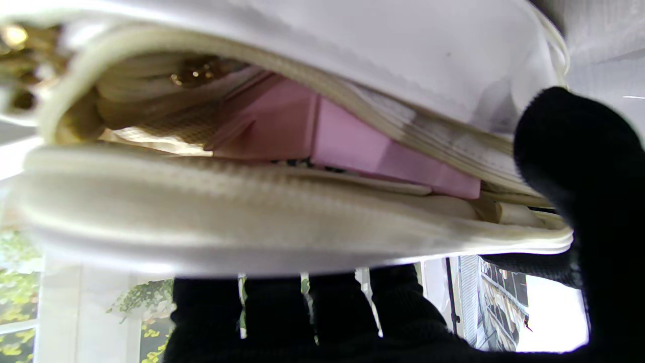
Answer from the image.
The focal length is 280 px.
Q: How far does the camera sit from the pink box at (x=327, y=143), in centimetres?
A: I'd estimate 7cm.
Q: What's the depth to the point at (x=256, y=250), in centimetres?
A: 7cm or so.
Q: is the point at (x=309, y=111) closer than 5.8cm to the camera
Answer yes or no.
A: no
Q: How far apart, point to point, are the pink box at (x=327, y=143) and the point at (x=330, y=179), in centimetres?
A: I'd say 1cm.
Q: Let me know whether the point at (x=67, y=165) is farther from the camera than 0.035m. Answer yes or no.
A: yes
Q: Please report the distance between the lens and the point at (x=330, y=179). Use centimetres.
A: The depth is 8cm.
